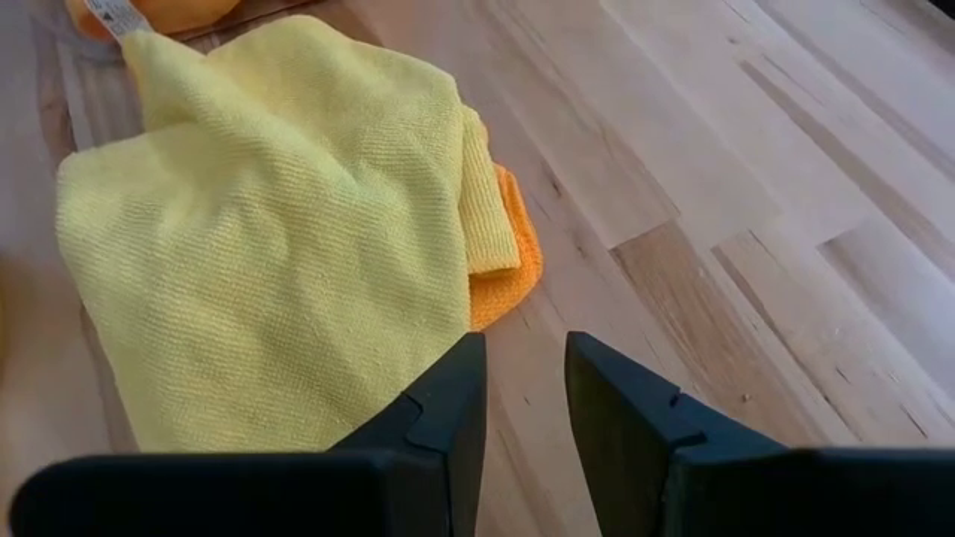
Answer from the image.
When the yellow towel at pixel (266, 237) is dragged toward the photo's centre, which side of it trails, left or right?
left

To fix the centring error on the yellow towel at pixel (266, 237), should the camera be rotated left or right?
left

